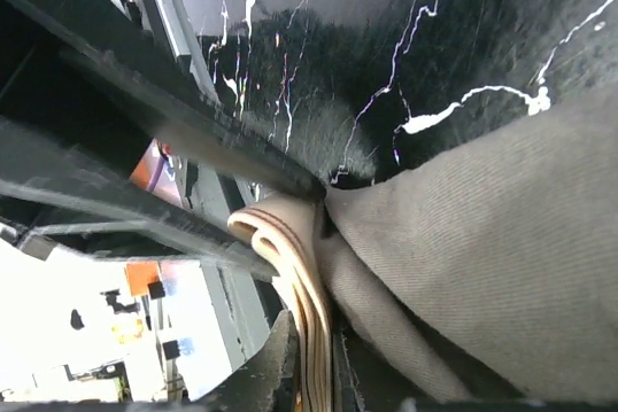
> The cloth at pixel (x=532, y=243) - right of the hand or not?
Yes.
